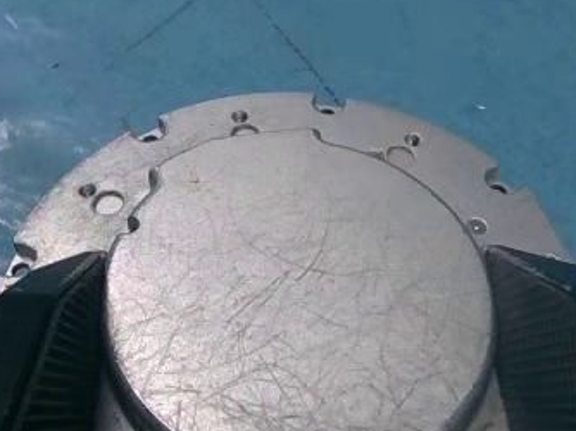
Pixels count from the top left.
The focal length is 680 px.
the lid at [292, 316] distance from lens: 9.4 cm
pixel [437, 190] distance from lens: 11.6 cm
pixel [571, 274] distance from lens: 9.0 cm
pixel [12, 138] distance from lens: 18.1 cm
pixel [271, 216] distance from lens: 10.4 cm
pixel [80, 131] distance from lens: 18.3 cm
